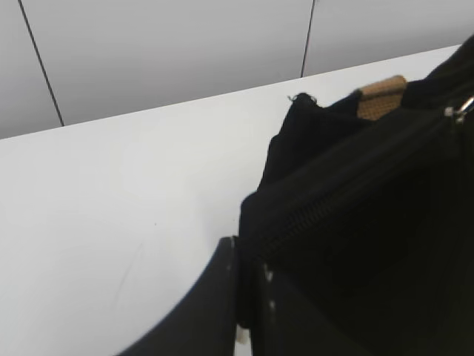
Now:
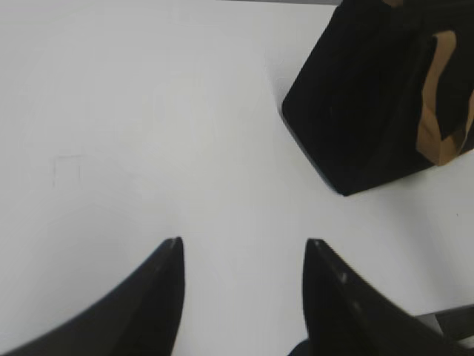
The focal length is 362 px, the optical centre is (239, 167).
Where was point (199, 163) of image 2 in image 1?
out of view
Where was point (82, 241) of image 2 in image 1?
out of view
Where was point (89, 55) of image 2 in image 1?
out of view
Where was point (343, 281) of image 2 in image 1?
on the gripper
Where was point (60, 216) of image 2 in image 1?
out of view
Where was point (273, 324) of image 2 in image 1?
out of view
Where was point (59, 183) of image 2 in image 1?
out of view
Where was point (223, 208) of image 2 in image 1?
out of view
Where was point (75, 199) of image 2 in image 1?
out of view
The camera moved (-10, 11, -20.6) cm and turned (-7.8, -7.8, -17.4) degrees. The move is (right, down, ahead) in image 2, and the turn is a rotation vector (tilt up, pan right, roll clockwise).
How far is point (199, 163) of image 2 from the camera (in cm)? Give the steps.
Same point in image 1: out of view, so can't triangulate
Estimated depth ~ 42.2 cm
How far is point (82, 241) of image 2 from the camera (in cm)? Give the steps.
Same point in image 1: out of view, so can't triangulate
Estimated depth ~ 34.3 cm
